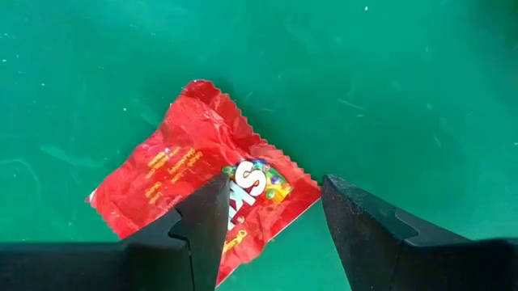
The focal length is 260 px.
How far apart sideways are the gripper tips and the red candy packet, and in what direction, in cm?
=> left 3.3
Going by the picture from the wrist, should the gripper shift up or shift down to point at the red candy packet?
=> up
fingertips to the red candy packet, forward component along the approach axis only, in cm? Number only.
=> 0.7
